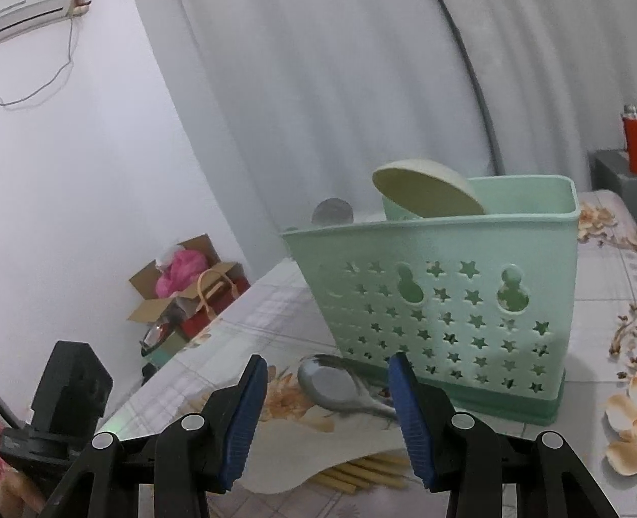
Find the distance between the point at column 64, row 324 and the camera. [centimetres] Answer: Approximately 120.5 cm
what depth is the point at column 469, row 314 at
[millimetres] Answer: Approximately 141 mm
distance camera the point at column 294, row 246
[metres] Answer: Approximately 0.206 m
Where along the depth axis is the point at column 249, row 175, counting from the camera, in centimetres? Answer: Approximately 134.3 cm
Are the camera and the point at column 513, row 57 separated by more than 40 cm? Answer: Yes
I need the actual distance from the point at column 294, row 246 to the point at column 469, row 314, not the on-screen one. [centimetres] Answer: Approximately 11.7 cm
